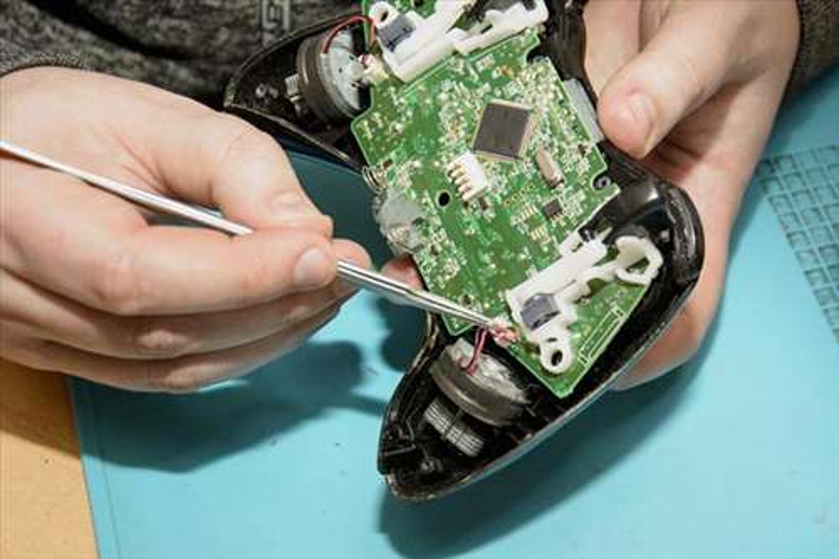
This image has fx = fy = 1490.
Q1. distance from the small chip located at column 504, row 130 to the cylindrical motor located at column 328, row 78, in centimetres?
A1. About 5.1 cm.

Q2. distance from camera to the red wire located at column 348, row 24, in centimetres?
A2. About 37.8 cm.

Q3. Determine whether the cylindrical motor located at column 328, row 78 is wider than 0.9 cm. (Y/N)
A3. Y.

Q4. distance from camera to the small chip located at column 504, row 130, in centimetres?
A4. About 35.0 cm.

Q5. will need to grip the small chip located at column 504, row 130, how wide is it
Measure in centimetres.
A5. About 1.3 cm.

